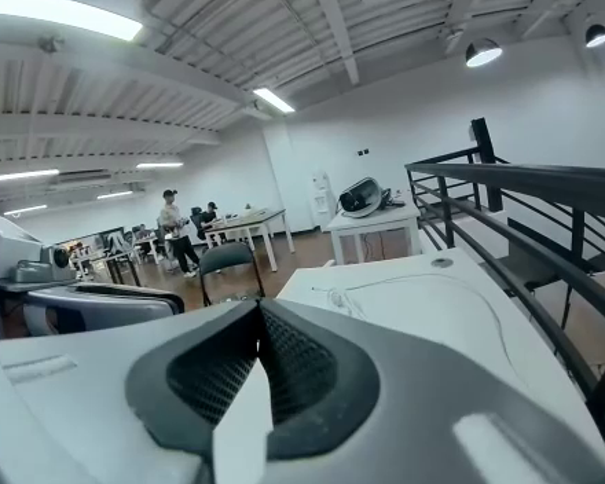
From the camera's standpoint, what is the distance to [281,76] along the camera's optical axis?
8.813 feet

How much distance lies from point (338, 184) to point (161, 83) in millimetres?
3393

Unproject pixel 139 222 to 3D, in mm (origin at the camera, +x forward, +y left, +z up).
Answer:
(4374, 4196, 364)

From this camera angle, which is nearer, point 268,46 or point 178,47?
point 178,47

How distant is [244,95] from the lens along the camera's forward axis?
269.8 cm

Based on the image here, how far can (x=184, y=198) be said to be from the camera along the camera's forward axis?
5.11 m

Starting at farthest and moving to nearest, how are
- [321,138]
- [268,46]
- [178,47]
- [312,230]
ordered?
[312,230]
[321,138]
[268,46]
[178,47]

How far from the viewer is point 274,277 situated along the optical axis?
2.64 metres

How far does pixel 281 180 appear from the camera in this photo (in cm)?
413.4

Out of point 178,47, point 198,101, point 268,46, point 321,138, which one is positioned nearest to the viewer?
point 178,47

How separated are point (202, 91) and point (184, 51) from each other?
1.861ft

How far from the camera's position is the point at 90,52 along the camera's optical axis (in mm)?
670

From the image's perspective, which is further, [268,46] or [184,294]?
[184,294]

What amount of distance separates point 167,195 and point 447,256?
363.4 cm

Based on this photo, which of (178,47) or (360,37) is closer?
(178,47)

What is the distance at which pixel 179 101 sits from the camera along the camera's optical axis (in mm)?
2337

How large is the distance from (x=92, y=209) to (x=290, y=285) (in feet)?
19.89

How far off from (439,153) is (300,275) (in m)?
3.72

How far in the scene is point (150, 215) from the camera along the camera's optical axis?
4.45m

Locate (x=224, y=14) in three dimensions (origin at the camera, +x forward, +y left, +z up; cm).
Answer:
(113.6, 63.8, 211.7)

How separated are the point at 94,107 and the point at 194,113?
173.7 cm

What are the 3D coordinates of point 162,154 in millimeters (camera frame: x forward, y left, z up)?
(4170, 3509, 2131)

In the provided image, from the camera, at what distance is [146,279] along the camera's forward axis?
3.53m
